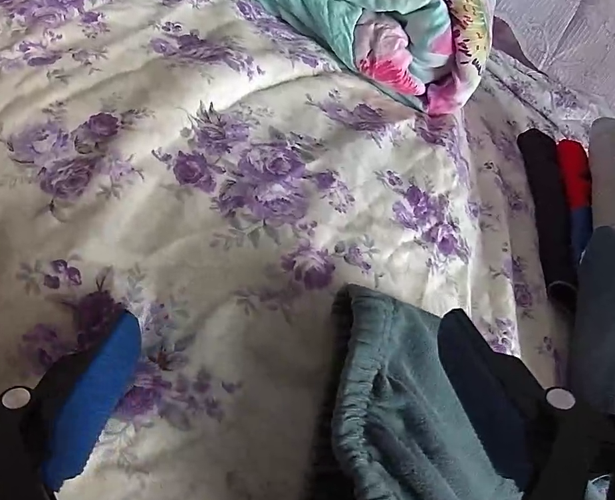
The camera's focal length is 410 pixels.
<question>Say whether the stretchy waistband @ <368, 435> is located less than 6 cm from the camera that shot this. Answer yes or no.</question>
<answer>No</answer>
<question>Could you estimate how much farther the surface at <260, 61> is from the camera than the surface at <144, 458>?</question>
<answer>12.0 cm</answer>
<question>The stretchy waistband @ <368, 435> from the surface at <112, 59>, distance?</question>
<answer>18.7 cm</answer>
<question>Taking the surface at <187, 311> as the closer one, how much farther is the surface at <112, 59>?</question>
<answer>3.9 cm</answer>
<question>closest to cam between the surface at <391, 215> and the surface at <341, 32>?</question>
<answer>The surface at <391, 215></answer>
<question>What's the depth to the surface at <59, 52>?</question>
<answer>14.7 cm</answer>
